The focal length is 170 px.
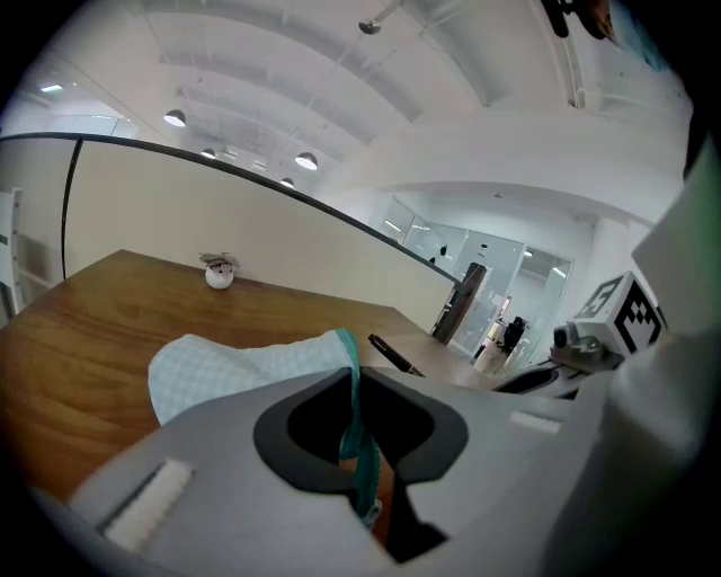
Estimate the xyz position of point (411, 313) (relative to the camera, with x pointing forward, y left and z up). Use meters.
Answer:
(0.901, -0.305, -0.157)

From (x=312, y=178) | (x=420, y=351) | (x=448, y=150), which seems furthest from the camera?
(x=312, y=178)

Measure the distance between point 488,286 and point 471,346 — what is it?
1.229 m

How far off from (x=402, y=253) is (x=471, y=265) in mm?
1206

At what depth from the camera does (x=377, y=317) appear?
0.583 m

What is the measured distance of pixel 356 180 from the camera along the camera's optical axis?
3.759 metres

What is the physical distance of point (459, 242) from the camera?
137.58 inches

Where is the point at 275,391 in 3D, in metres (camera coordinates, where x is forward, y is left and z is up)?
(0.072, 0.040, -0.053)

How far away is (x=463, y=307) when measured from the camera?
1379 millimetres

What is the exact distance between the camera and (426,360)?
1.344ft

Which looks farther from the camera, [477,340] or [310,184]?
[310,184]

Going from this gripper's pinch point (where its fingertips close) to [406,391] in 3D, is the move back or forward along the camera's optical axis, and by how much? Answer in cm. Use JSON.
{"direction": "back", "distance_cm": 3.6}

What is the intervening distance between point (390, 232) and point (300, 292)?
3829 mm

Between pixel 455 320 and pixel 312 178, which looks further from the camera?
pixel 312 178

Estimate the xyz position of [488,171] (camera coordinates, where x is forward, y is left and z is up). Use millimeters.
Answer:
(1389, -1466, 1263)

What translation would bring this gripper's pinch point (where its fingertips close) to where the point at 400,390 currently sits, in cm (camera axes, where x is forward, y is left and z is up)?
(-3.5, -1.4, 0.1)

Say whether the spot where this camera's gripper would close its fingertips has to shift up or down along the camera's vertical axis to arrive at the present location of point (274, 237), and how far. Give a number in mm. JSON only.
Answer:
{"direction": "up", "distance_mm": 184}

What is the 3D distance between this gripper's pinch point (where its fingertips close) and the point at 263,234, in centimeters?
43.4

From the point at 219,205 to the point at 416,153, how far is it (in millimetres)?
3147

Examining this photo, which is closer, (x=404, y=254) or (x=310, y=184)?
(x=404, y=254)

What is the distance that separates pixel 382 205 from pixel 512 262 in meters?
2.908

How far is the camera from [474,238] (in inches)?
125.53

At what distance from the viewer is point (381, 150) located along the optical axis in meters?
3.130

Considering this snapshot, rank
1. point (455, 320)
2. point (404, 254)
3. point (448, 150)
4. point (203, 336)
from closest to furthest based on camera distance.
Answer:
point (203, 336), point (404, 254), point (455, 320), point (448, 150)

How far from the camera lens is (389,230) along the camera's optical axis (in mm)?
3927

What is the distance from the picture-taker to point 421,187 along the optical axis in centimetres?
239.1

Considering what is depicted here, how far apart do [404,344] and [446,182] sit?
2348 millimetres
